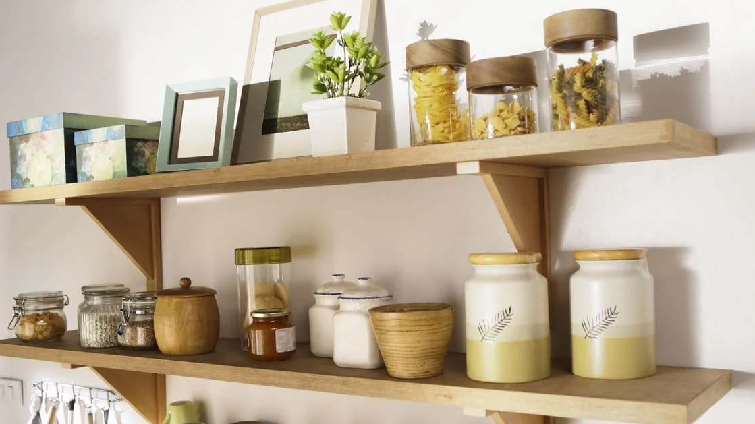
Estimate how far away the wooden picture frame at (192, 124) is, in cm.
160.8
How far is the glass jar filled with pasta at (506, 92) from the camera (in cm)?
115.3
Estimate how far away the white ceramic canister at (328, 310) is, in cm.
144.5
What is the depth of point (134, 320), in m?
1.605
